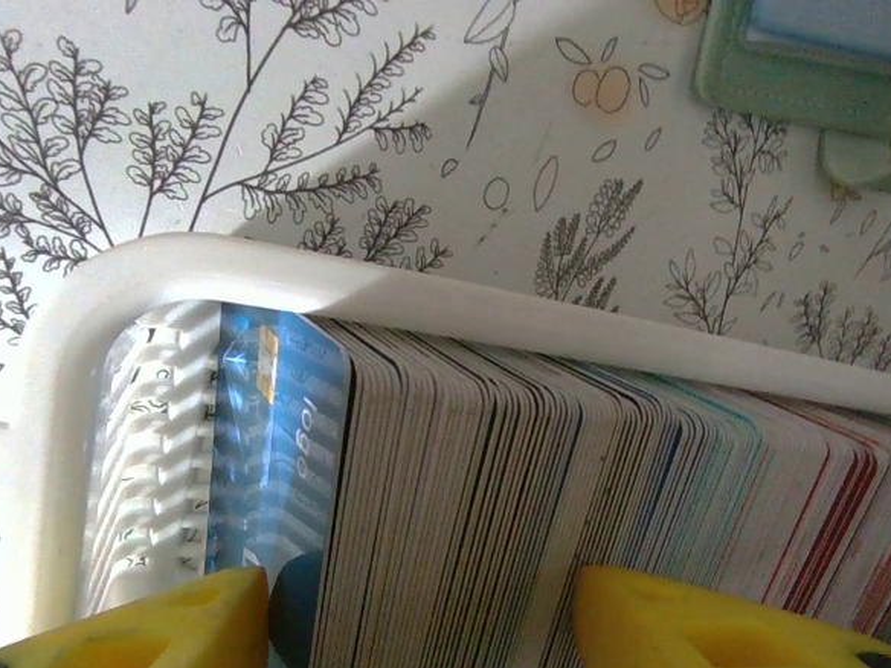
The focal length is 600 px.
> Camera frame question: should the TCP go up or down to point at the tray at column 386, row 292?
Up, in its own frame.
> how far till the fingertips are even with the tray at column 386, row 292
Something like 0.007 m.
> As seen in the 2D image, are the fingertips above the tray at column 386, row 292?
No.
